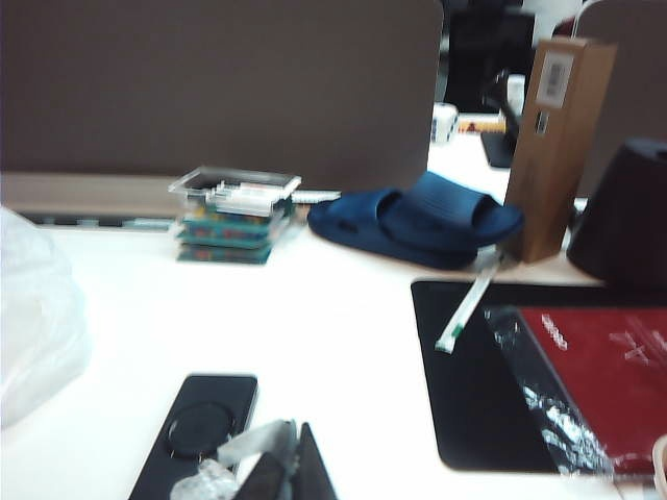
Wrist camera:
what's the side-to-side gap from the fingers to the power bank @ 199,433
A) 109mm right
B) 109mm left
B
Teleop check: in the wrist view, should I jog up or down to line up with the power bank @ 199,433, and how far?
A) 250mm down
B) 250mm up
A
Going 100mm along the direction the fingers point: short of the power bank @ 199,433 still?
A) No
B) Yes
B
